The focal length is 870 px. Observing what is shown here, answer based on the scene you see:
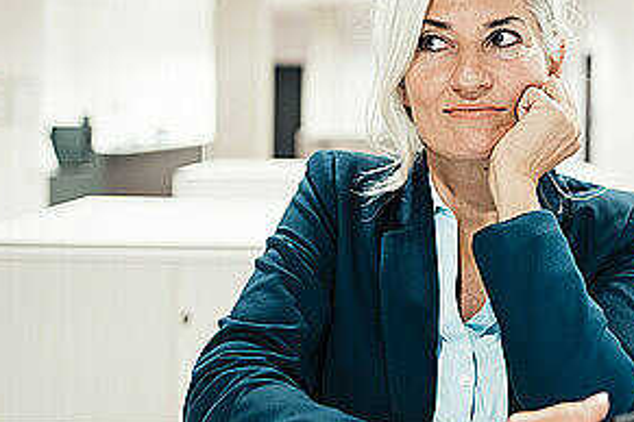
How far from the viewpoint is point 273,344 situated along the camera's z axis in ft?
3.44

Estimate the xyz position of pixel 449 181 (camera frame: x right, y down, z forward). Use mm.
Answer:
(187, -41, 1209)

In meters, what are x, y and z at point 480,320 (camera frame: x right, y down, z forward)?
(0.22, 0.15, 1.18)

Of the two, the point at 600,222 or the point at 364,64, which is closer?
the point at 600,222

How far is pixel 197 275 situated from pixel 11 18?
365 centimetres

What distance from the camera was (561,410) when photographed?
66 cm

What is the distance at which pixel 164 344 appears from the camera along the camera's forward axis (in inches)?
79.3

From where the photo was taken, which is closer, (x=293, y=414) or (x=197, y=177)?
(x=293, y=414)

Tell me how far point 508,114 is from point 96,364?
4.14 ft

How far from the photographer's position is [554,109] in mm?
1089

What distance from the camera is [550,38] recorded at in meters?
1.17

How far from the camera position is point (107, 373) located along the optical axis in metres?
2.05

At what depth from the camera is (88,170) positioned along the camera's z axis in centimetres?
599

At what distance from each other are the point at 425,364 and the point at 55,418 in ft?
3.93

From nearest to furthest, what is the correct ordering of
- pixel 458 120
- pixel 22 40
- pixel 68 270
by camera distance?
pixel 458 120 → pixel 68 270 → pixel 22 40

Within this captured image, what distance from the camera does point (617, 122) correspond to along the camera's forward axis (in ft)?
25.4

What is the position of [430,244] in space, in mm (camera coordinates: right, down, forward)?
(152, 45, 1153)

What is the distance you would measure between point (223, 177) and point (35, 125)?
2.79 meters

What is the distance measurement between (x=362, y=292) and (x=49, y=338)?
109cm

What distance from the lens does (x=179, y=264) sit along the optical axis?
197 cm

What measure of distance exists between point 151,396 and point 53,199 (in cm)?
428

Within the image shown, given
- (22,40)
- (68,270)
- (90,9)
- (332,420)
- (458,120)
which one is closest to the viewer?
(332,420)

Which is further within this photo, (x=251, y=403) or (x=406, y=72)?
(x=406, y=72)
